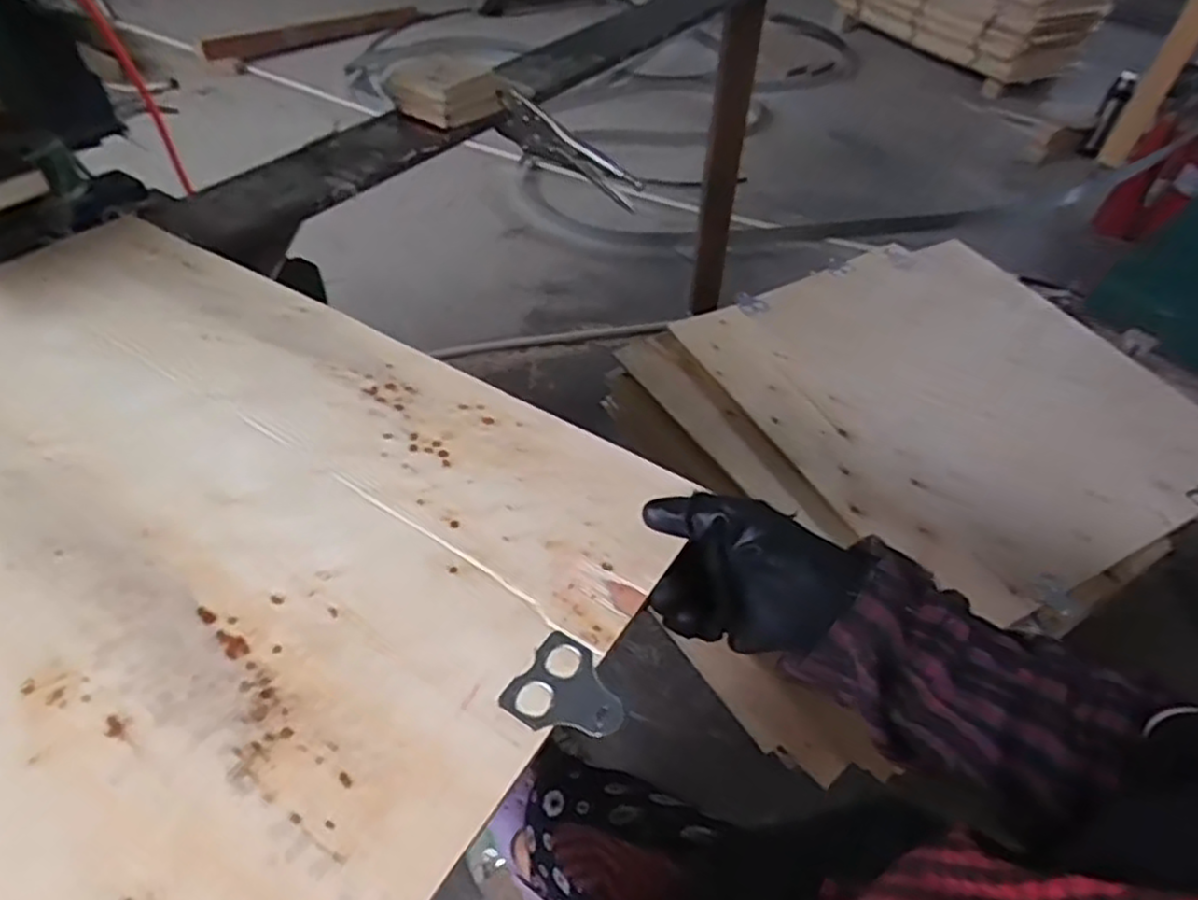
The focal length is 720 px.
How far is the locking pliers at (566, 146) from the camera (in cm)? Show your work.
Edge pixels: (505, 115), (634, 209)
Actual size across the line of sight ≈ 18.8 cm
Size in the image = √((634 − 505)² + (209 − 115)²) = 160 px
Distance = focal length × actual size / size in the image = 720 × 18.8 / 160 = 84.6 cm
